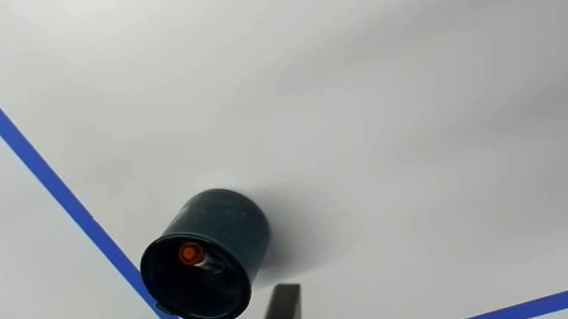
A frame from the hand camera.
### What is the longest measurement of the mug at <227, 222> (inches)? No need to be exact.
5 in

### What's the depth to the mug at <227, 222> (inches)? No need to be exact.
20 in

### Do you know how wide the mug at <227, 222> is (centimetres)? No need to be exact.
9 cm

